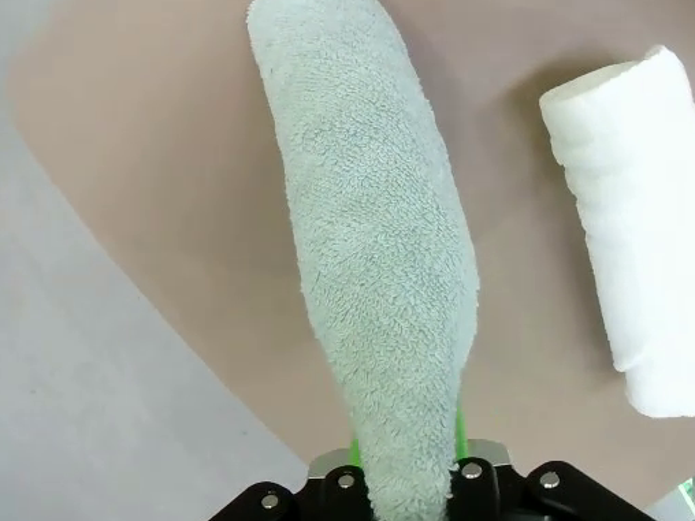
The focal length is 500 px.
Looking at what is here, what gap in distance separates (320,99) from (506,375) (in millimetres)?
230

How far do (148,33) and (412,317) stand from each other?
0.689 ft

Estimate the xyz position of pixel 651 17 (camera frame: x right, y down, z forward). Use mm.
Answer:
(176, -144, 226)

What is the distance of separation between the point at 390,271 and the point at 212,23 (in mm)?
183

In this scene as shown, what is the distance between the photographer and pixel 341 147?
0.141 m

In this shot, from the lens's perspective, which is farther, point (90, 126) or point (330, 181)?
point (90, 126)

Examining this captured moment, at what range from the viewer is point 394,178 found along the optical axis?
0.445ft

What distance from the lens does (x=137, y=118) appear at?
0.787 feet

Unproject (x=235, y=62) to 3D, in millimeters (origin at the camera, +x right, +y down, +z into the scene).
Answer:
(-57, -102, 238)

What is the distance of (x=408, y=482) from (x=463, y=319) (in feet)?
0.149

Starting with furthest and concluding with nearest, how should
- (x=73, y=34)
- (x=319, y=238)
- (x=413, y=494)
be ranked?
(x=73, y=34), (x=319, y=238), (x=413, y=494)

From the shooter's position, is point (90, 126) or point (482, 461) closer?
point (482, 461)

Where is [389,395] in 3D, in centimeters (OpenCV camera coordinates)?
(1.0, 3.1, 11.1)

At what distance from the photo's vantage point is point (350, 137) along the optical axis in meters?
0.142

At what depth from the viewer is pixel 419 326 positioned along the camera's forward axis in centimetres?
11.8

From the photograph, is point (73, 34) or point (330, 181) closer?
point (330, 181)

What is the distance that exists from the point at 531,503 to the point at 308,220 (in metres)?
0.093

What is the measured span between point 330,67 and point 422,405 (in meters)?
0.109

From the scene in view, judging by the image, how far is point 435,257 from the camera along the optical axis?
0.128 metres

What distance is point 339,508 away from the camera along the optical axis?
98 mm

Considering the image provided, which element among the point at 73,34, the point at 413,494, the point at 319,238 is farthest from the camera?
the point at 73,34

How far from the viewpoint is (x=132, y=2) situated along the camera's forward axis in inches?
8.72

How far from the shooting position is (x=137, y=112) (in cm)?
23.9
